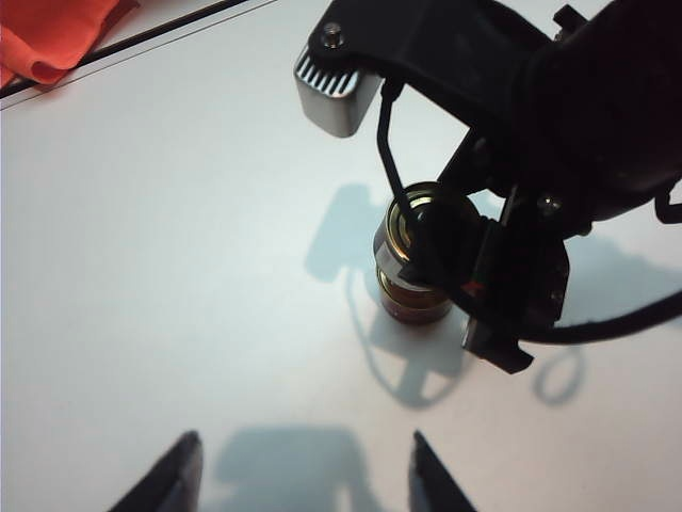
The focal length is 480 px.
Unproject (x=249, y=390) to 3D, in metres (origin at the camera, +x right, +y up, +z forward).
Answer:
(-0.067, -0.089, 0.324)

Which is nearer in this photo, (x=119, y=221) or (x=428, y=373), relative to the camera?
(x=428, y=373)

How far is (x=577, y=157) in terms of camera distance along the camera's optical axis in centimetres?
15.8

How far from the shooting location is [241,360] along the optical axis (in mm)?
334

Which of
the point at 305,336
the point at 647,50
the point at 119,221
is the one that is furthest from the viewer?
the point at 119,221

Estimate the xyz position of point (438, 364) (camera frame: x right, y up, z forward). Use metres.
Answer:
(0.058, -0.070, 0.319)

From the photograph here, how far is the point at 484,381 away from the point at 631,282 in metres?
0.12

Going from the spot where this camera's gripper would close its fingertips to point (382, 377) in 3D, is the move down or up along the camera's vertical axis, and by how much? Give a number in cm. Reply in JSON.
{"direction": "down", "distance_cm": 4.1}

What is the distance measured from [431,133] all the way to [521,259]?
250mm

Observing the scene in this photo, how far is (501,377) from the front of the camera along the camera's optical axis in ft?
1.02

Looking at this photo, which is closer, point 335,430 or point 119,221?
point 335,430

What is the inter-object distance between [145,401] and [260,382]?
0.08 m

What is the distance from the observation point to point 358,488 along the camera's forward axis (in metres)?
0.29

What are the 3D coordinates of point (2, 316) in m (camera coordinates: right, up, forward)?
(-0.264, -0.045, 0.368)

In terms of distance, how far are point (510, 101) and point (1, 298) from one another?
396mm

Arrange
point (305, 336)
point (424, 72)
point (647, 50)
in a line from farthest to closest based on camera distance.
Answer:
point (305, 336), point (424, 72), point (647, 50)

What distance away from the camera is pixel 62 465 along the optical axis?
1.038 feet

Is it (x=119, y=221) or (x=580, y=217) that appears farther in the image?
(x=119, y=221)

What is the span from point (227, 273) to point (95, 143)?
0.19 m

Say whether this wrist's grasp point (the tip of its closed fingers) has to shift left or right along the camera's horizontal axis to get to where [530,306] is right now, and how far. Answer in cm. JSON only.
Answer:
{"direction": "right", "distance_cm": 6.9}

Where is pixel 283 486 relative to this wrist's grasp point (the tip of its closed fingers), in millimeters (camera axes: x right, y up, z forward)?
(-31, -102, 202)

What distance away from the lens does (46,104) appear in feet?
1.51

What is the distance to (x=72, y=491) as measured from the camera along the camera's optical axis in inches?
12.15

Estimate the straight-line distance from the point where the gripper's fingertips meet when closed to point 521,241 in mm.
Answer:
116

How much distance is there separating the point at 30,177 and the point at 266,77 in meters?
0.23

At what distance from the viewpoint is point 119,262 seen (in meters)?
0.38

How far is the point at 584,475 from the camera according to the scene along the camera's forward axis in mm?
282
